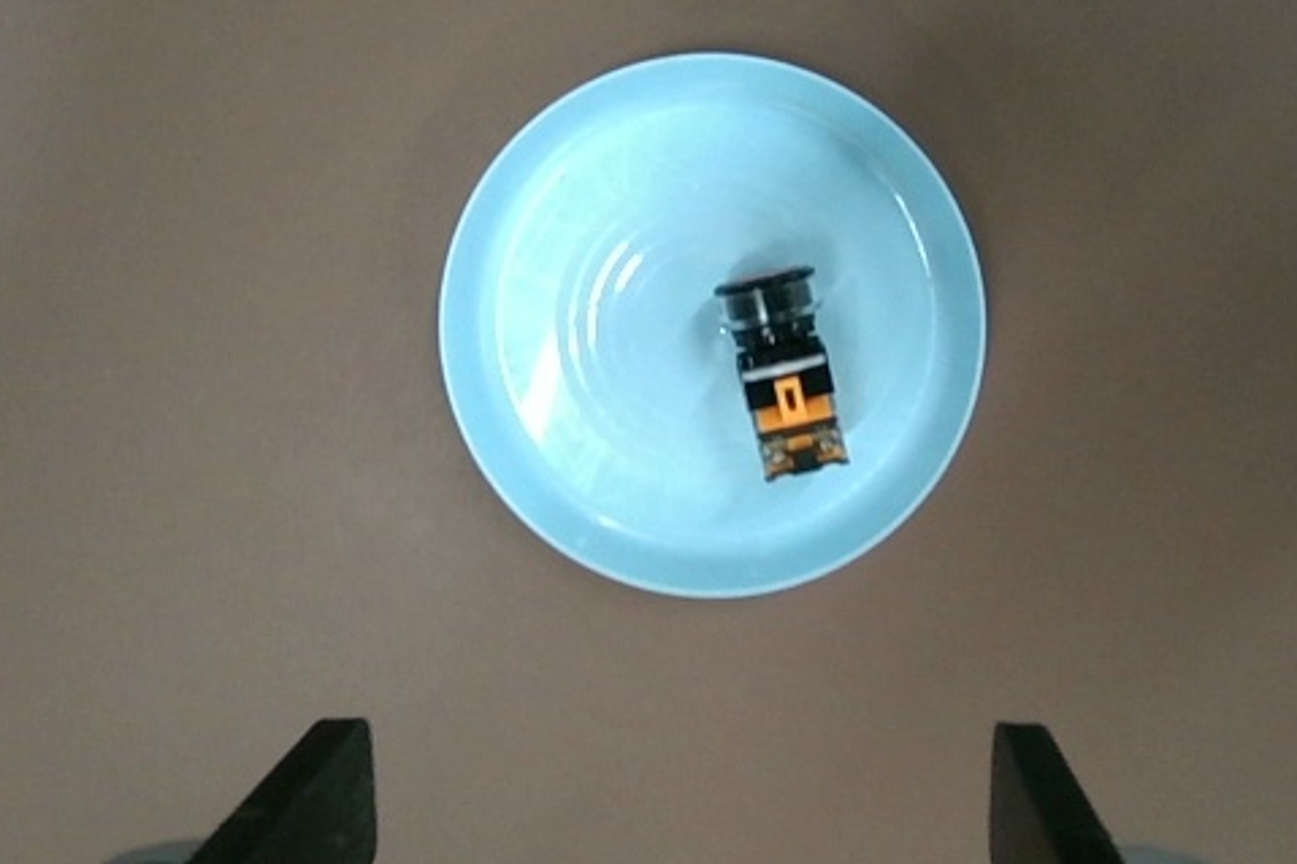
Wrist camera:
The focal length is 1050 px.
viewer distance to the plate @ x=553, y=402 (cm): 37
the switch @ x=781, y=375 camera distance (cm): 34
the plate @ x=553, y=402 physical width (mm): 187
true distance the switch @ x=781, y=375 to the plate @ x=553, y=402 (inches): 3
